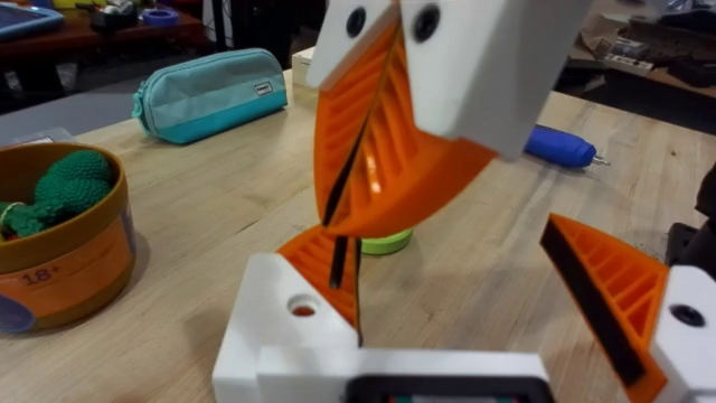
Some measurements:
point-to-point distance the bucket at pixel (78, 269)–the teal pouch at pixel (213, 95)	0.341 m
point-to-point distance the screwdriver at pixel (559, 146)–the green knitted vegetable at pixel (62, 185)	0.587 m
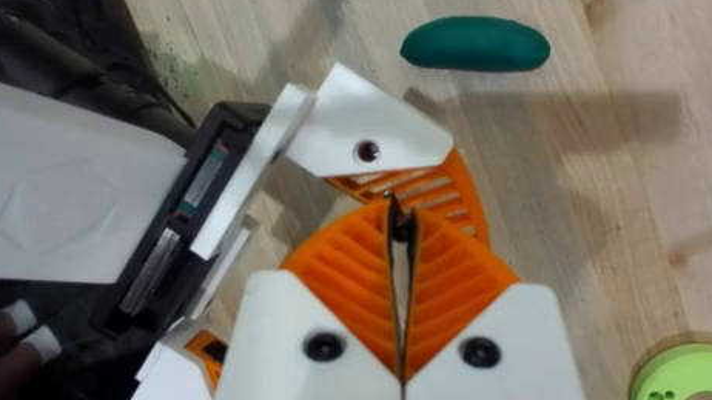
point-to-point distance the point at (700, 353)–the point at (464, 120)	0.214 m
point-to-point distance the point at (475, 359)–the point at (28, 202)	0.144 m
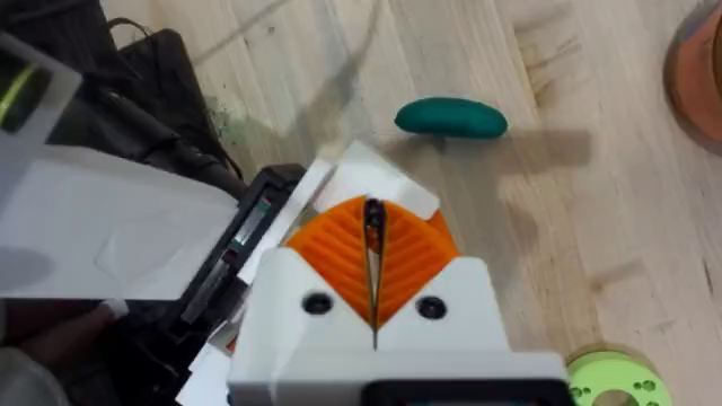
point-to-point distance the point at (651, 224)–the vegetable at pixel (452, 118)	0.189 m
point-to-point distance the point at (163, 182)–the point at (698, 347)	0.431 m
